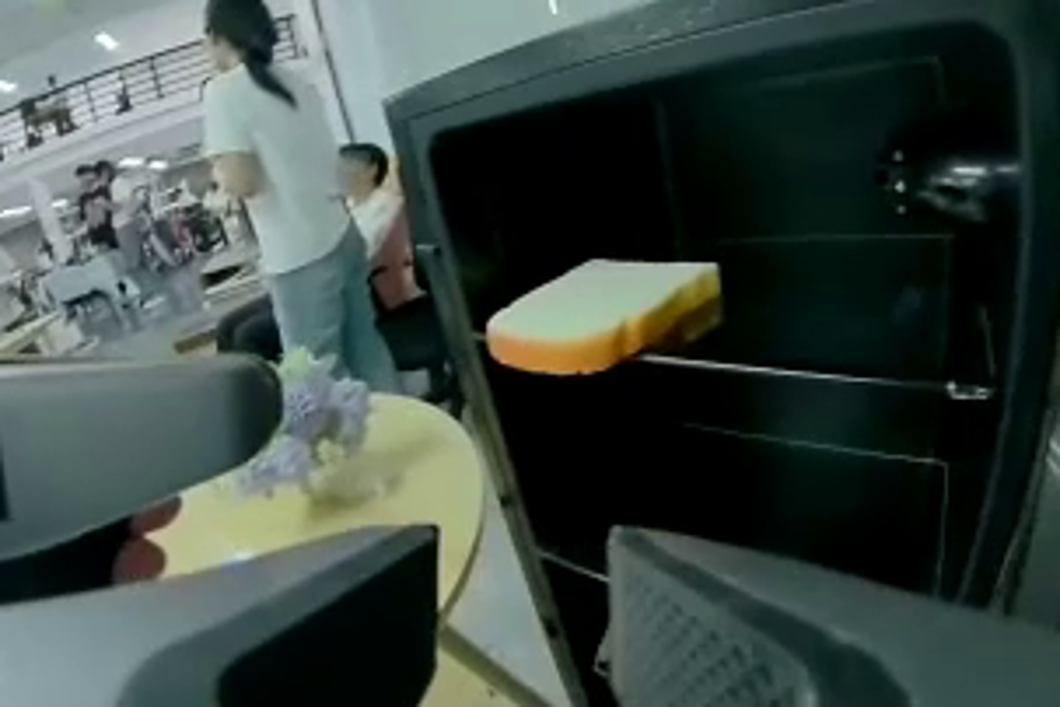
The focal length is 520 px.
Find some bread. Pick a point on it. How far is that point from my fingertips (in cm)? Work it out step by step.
Where the fingertips would meet: at (490, 525), depth ~ 10.7 cm
Bread: at (610, 316), depth ~ 29.0 cm
Forward = object depth - fingertip depth = 29.0 - 10.7 = 18.3 cm
Right of the fingertips ~ 5.6 cm
Down from the fingertips ~ -3.1 cm
Total distance = sqrt(forward**2 + right**2 + down**2) = sqrt(18.3**2 + 5.6**2 + (-3.1)**2) = 19.4 cm
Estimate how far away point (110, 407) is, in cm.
8.2
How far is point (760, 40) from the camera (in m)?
0.19
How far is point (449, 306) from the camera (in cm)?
38.3
